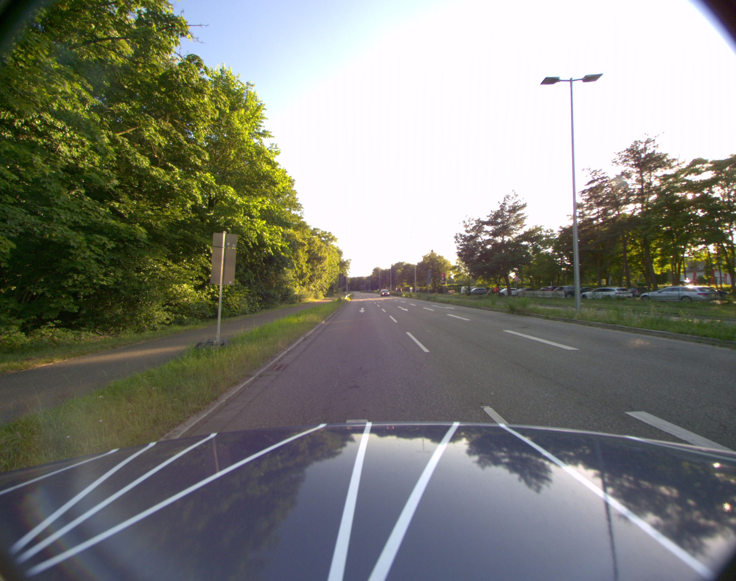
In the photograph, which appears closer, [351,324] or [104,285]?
[104,285]

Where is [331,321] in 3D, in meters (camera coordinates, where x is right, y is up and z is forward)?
(-2.13, -1.56, 14.52)

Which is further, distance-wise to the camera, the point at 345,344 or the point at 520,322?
the point at 520,322

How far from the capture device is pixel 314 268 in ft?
120

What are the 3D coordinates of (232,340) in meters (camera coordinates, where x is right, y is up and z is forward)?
(-4.51, -1.55, 8.51)

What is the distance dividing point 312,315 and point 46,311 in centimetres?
999

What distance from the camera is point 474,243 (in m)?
36.5

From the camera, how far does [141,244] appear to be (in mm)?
8473

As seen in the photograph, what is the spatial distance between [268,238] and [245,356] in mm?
8989

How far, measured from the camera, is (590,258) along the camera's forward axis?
41421 mm

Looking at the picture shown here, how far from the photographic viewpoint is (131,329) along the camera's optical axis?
8653 millimetres

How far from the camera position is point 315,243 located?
3646 centimetres

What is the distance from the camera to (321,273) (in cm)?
3717

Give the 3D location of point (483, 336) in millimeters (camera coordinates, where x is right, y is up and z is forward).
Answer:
(3768, -1443, 8567)

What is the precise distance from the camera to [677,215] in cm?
2947

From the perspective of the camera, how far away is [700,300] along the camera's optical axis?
63.1 ft

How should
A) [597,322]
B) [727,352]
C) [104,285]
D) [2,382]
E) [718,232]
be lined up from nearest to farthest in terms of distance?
[2,382] < [727,352] < [104,285] < [597,322] < [718,232]

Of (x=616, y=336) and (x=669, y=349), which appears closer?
(x=669, y=349)

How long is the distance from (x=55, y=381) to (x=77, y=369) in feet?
2.63

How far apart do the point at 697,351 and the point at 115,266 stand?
15.9 m

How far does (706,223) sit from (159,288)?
152 feet

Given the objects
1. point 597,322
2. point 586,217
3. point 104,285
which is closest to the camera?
point 104,285

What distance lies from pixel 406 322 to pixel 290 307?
13.6 meters
